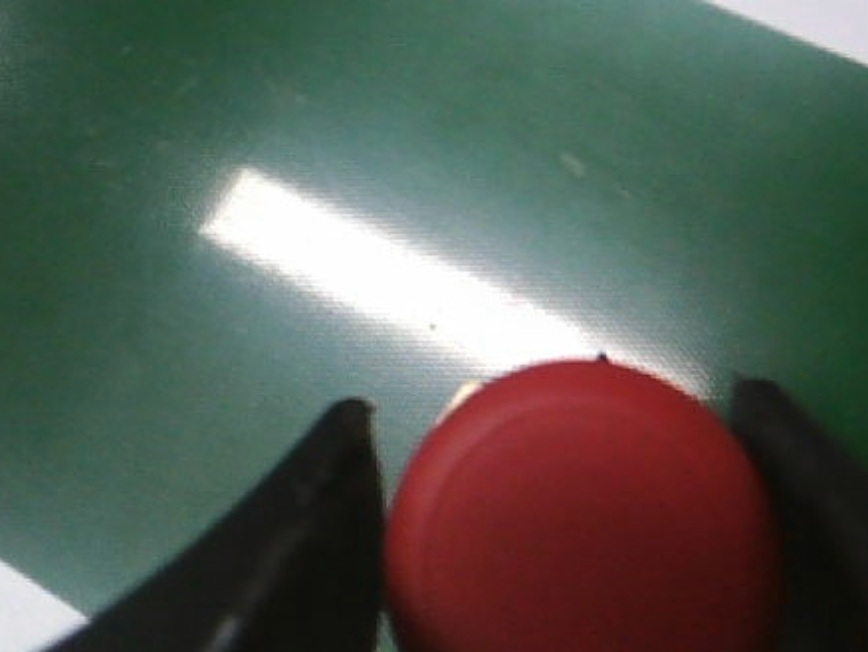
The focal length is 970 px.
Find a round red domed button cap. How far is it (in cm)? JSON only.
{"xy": [581, 530], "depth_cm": 9.2}
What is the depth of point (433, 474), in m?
0.096
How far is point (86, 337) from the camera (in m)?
0.183
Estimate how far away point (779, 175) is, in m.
0.174
